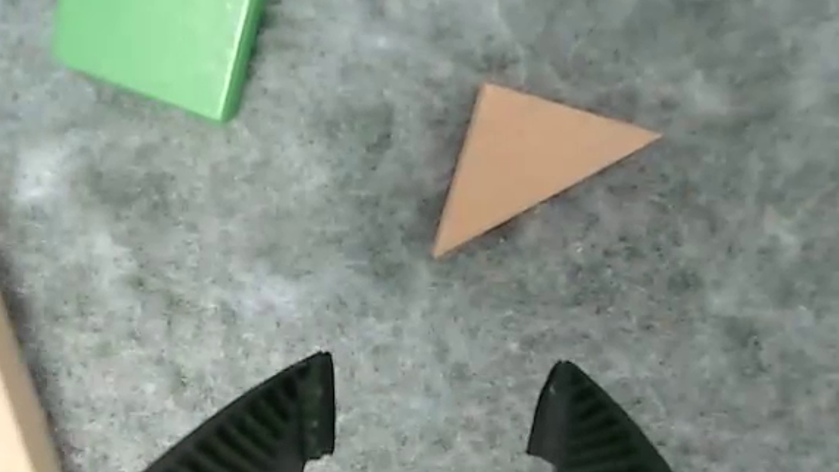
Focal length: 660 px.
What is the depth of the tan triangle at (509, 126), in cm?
12.8
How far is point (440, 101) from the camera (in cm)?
13.4
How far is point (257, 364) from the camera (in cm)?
14.8
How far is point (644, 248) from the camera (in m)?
0.137
